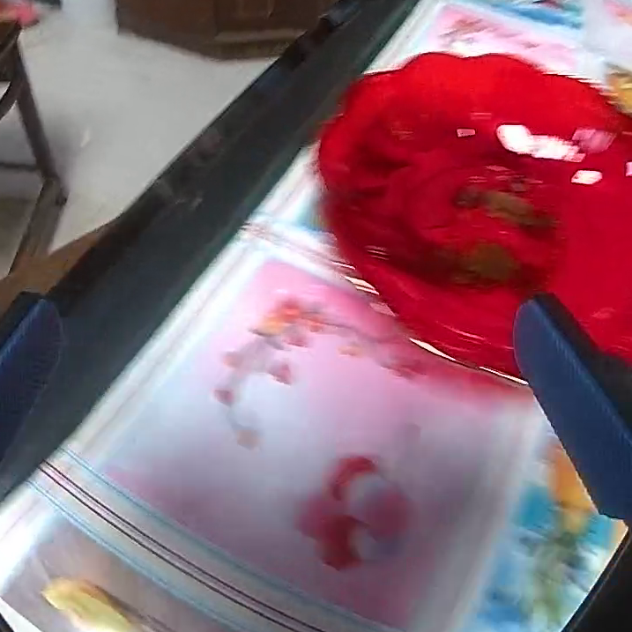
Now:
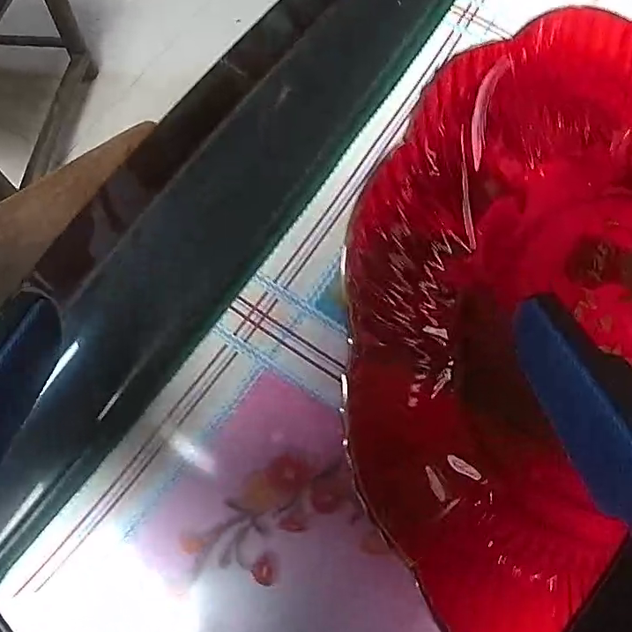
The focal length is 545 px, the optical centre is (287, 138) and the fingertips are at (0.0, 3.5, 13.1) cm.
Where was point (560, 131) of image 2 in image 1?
[434, 128]
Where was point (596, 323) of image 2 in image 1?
[473, 229]
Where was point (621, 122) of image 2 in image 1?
[471, 124]
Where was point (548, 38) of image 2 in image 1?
[417, 72]
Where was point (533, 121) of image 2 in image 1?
[415, 123]
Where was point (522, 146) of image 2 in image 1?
[405, 143]
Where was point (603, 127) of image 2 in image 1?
[464, 124]
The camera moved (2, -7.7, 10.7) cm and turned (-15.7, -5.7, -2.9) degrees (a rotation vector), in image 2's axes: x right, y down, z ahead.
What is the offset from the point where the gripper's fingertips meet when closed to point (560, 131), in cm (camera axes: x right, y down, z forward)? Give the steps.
Match in image 1: (434, 128)
Lens distortion: large, but it has little effect on this depth
Corrected for the turn = (434, 128) rotated by (15.7, 5.7, 2.9) degrees = (506, -19)
Shift in y = -19 - 131 = -150 px
Pixels from centre = -19 - 138 = -157 px
Depth = (focal length * move down - pixels from centre * move ahead) / shift = (545 * (-7.7) - (-157) * 10.7) / (-150) = (-4196.5 - (-1679.9)) / (-150) = -2516.6 / (-150) = 16.8 cm
Right of the camera ≈ 9.2 cm
Down from the camera ≈ -0.2 cm
Offset = (right, down, depth) - fingertips = (9.2, -0.2, 16.8) - (0.0, 3.5, 13.1) = (9.2, -3.7, 3.7) cm
Between the fingers? no
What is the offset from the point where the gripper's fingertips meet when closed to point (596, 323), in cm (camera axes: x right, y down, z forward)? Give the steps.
Match in image 1: (473, 229)
Lens distortion: too large to triangulate
Estimated depth ≈ 14.2 cm
Right of the camera ≈ 9.5 cm
Down from the camera ≈ 5.7 cm
Offset = (right, down, depth) - fingertips = (9.5, 5.7, 14.2) - (0.0, 3.5, 13.1) = (9.5, 2.2, 1.1) cm
Between the fingers? no
